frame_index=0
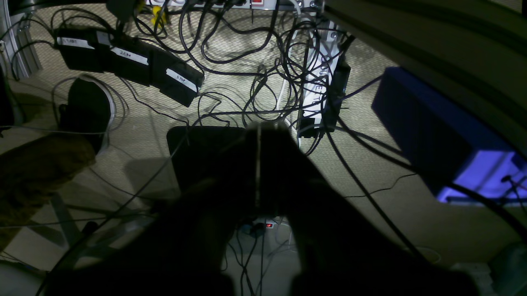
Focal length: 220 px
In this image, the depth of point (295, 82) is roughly 0.599 m.
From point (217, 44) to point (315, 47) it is 0.246 m.
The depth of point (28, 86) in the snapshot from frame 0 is 0.658 m.
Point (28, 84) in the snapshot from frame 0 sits 0.655 m from the camera.
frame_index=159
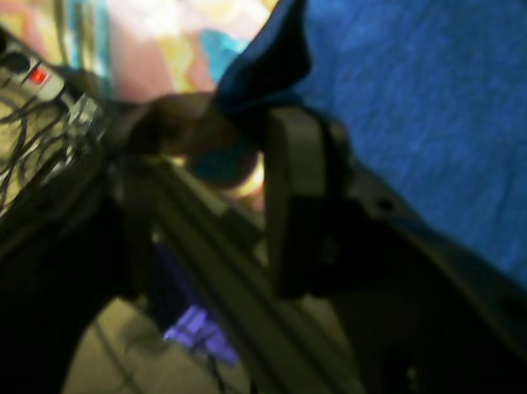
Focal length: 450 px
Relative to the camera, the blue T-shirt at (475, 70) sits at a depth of 0.154 m.
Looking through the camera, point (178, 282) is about 0.388 m away.
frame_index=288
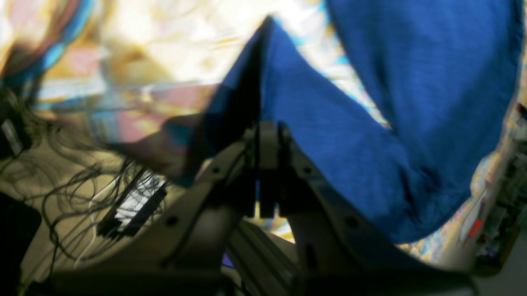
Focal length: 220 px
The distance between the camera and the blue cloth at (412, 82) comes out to 0.242 m.
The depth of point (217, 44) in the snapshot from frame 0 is 0.572 m.
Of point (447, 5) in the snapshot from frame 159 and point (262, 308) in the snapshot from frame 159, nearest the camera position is point (447, 5) in the snapshot from frame 159.
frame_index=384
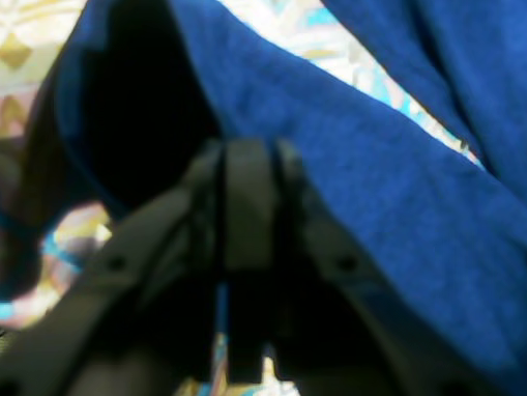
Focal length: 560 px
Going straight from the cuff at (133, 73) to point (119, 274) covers 0.084 m.
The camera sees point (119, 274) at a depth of 0.082 m.
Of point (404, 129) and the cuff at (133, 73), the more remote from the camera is point (404, 129).
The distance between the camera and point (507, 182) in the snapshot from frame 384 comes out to 0.276 m.
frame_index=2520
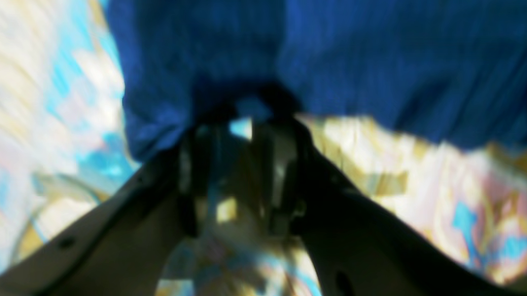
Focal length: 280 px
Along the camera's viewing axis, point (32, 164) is 0.124 m out.
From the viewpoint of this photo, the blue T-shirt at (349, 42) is 0.114 m away.
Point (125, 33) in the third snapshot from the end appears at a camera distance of 0.099 m.
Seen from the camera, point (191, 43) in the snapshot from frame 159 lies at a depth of 0.100 m.
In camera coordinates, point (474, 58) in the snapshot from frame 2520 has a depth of 0.118 m.
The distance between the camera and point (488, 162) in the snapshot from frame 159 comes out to 0.182 m.
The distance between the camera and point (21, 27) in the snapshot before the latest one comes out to 0.145 m.
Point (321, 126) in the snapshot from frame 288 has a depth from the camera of 0.186 m.
